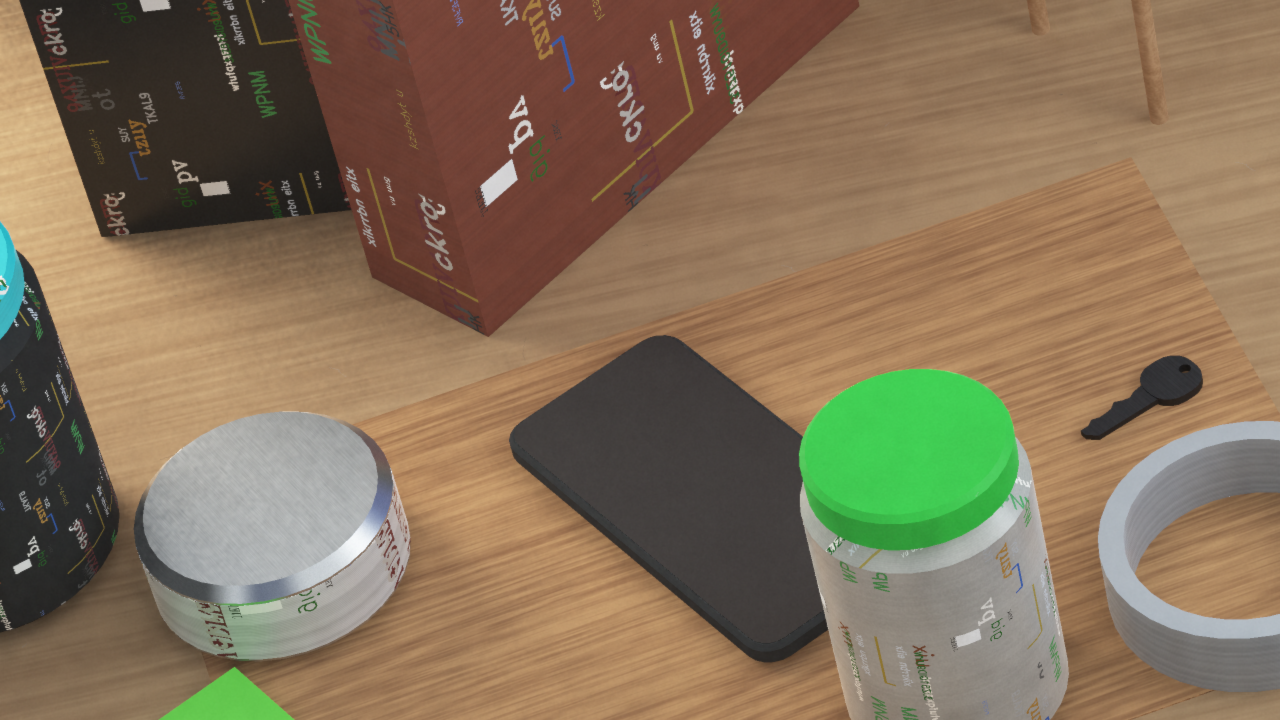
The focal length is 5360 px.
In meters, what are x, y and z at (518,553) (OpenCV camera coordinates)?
(-0.039, 0.062, 1.722)

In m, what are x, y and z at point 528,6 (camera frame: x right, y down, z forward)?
(-0.036, -0.115, 1.747)

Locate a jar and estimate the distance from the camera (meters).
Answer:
(931, 553), 1.556 meters

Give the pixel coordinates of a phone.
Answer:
(687, 489)

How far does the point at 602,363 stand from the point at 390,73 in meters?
0.13

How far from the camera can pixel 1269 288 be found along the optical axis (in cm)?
174.6

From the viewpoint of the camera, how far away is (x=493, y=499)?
68.58 inches

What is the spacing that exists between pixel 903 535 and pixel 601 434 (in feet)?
0.70

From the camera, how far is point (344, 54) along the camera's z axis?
174.1cm

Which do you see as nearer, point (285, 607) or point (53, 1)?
point (285, 607)

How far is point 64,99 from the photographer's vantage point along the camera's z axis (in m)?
1.83

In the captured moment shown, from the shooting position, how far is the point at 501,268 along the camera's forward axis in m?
1.79

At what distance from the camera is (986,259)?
1.78 m

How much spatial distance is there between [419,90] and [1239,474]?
289mm

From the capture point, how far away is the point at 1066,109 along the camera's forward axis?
5.993 ft

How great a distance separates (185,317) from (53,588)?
0.460 ft

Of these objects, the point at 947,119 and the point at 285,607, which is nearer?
the point at 285,607

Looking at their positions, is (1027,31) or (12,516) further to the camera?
(1027,31)

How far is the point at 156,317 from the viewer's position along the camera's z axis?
6.026 ft
